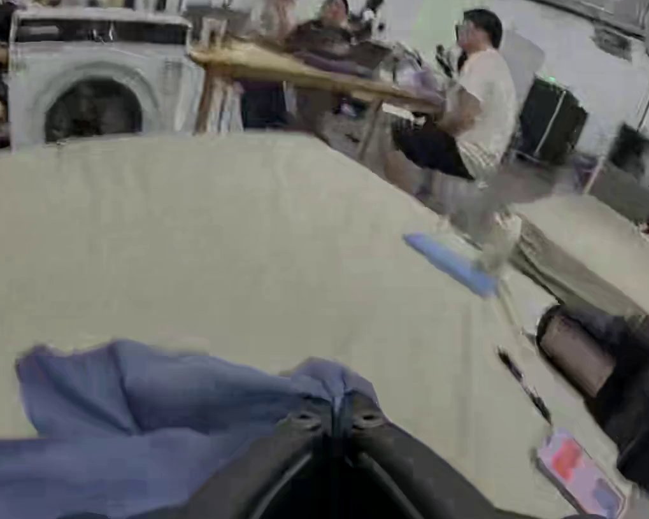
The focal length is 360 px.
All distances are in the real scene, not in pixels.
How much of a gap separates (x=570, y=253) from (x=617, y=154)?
6357 mm

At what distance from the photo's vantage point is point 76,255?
0.405 metres

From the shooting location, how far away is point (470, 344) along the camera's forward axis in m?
0.493

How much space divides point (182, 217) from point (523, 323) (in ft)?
1.981

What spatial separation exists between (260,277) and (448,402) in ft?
0.945

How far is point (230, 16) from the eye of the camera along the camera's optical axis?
130.6 centimetres

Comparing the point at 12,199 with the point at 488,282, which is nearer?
the point at 12,199

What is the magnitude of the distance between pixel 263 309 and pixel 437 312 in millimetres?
266

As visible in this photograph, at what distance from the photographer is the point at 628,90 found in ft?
15.701

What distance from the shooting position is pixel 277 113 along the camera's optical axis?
196.0 centimetres

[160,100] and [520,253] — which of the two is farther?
[520,253]

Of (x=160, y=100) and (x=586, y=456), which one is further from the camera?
(x=160, y=100)

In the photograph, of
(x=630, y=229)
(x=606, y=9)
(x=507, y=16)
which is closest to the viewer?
(x=630, y=229)

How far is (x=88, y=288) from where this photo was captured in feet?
1.220

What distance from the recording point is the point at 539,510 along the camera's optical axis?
286 millimetres

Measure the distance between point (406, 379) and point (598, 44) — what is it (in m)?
8.346

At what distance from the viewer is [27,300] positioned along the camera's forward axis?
32.4 cm

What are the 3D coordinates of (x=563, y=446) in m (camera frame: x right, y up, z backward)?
(0.300, -0.244, -0.359)

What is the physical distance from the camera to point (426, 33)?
4.194 m

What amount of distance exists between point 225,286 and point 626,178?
342.0cm

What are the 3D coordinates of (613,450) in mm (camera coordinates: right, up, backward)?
(406, -282, -363)

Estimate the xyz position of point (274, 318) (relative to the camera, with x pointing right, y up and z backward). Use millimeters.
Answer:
(-60, -72, -432)

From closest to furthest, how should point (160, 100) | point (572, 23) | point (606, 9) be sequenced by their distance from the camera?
point (160, 100)
point (606, 9)
point (572, 23)
